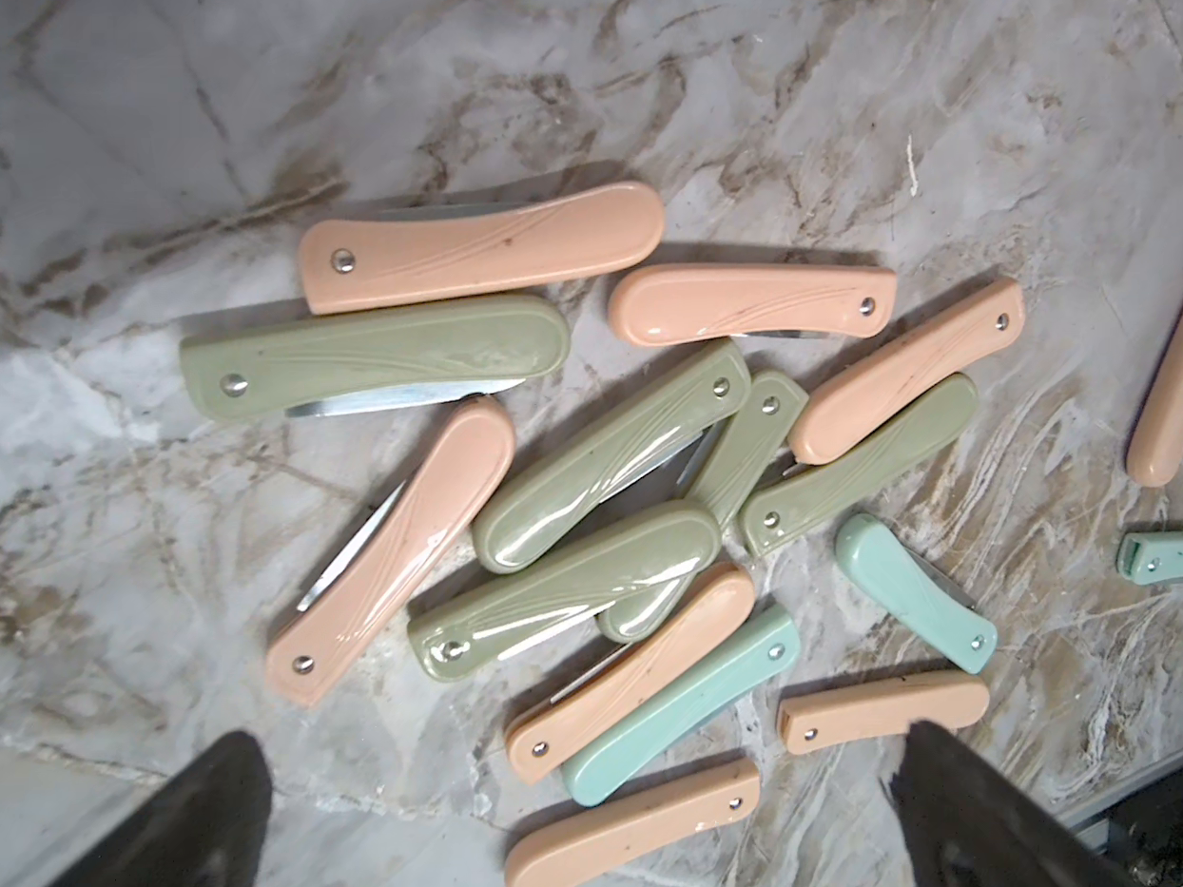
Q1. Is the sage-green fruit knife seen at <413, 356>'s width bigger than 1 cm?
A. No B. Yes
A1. B

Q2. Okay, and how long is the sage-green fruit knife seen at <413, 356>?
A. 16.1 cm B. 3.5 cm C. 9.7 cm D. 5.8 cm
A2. C

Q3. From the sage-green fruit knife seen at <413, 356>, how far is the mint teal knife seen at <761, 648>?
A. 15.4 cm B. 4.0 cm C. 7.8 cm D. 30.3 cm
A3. A

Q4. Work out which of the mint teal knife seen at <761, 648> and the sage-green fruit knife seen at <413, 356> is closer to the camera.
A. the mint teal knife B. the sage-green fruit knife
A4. B

